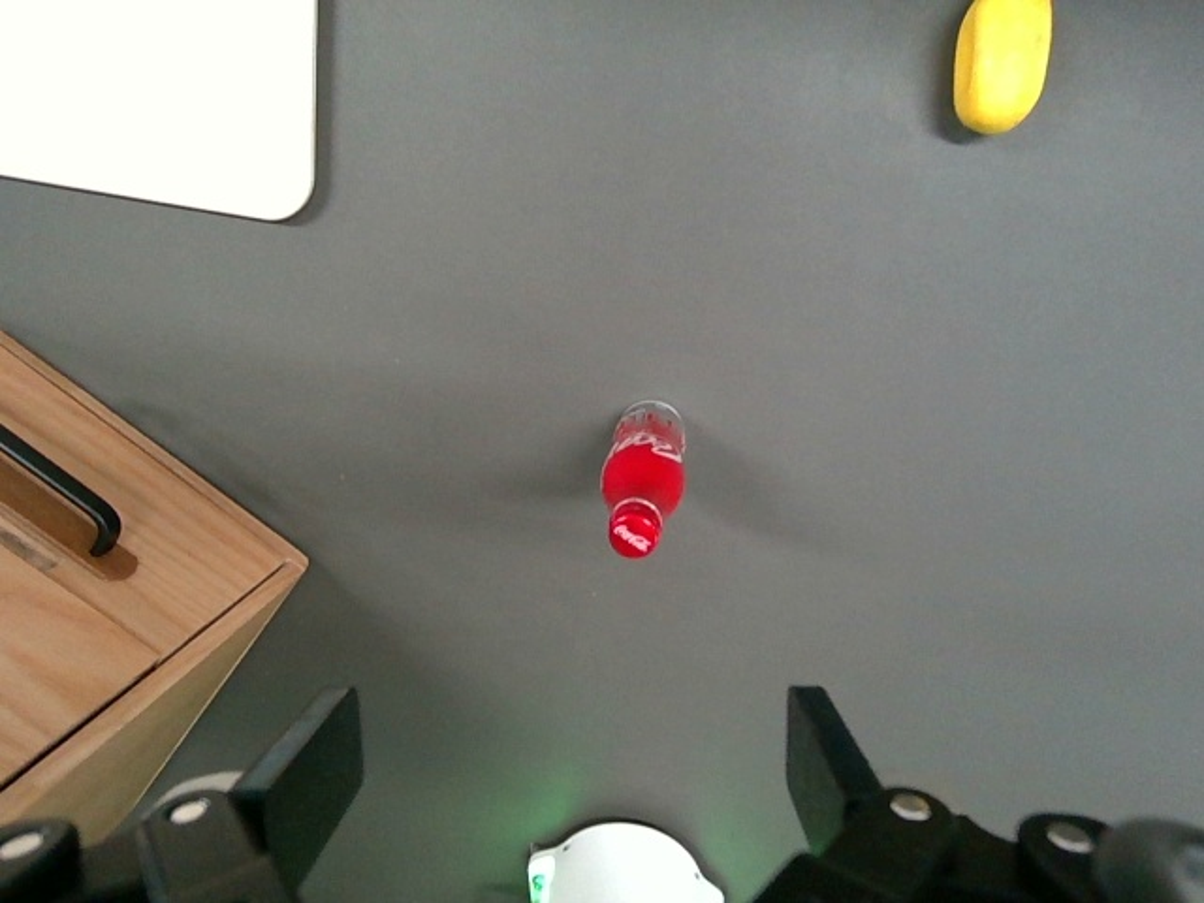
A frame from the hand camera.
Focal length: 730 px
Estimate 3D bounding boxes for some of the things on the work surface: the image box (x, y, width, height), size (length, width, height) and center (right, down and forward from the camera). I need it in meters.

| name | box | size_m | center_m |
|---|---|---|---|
| red soda bottle | [600, 401, 85, 158] | [0.046, 0.042, 0.187] | [0.030, 0.005, 0.462] |

